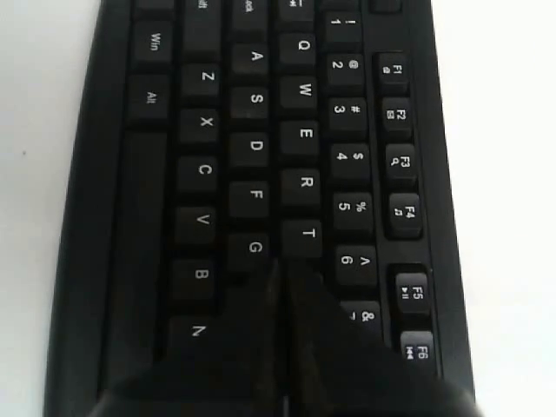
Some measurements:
### Please give the horizontal and the vertical move that line up the jaws with the key at [201, 13]. A rough figure will do.
The move is 0.03 metres to the left and 0.08 metres up.

### Please give the horizontal and the vertical move that line up the jaws with the keyboard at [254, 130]. A rough figure will do.
The move is 0.01 metres to the left and 0.04 metres up.

### How far forward until the jaws are level with the key at [201, 13]? A rough figure will do.
Around 0.09 metres to go.

### Distance from the jaw tips to the keyboard along the approach axis? A rough figure will do.
Approximately 0.06 metres.

